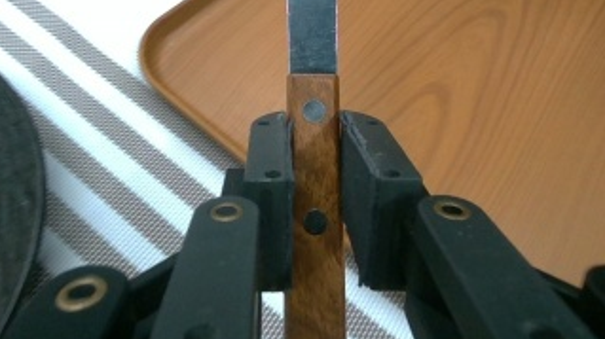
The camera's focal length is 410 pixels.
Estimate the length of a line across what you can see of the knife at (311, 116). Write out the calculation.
Actual size: about 1.1 cm
Edges: (289, 116), (336, 116)
Apparent size = 336 - 289 = 47 px
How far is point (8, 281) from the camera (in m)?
0.148
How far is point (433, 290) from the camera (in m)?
0.066
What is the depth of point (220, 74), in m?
0.222
